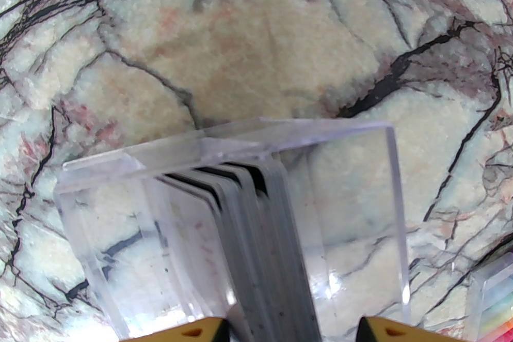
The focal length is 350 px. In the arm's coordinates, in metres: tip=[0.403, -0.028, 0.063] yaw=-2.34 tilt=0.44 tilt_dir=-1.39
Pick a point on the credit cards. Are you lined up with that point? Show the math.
Credit cards: pixel (277, 254)
Spot straight below the gripper: (305, 306)
Gap right in the image ≈ -0.008 m
Gap up in the image ≈ 0.020 m
Image right, in the arm's axes = (cos(yaw), sin(yaw)) = (cos(-2.34), sin(-2.34)) = (-0.696, -0.718)
Image up, in the arm's axes = (-sin(yaw), cos(yaw)) = (0.718, -0.696)
Move = gap right × image right + gap up × image up = -0.008 × (-0.696, -0.718) + 0.020 × (0.718, -0.696) = (0.020, -0.008) m
Goal = tip + move = (0.403, -0.028) + (0.020, -0.008) = (0.423, -0.036) m
Length of the move = √(0.020² + (-0.008)²) = 0.022 m
Lined up (within 0.02 m)? 0.022 ≥ 0.02, so no
